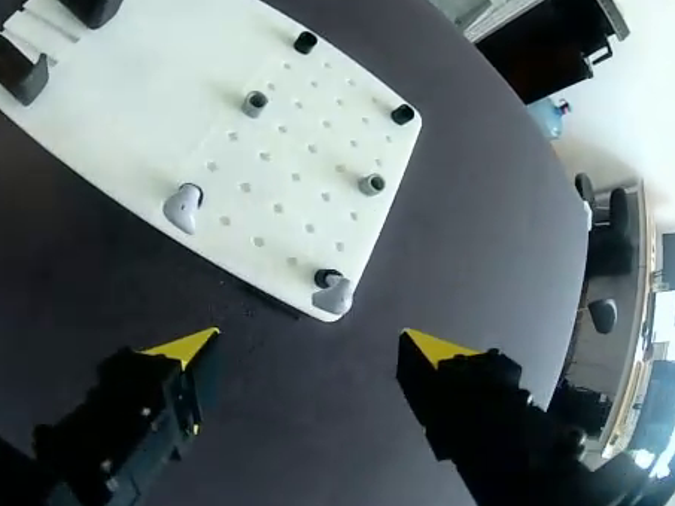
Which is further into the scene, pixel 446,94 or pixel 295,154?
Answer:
pixel 446,94
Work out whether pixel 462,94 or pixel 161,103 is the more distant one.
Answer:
pixel 462,94
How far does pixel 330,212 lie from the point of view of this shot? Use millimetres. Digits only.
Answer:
173
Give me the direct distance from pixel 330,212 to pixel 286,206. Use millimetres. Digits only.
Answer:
25
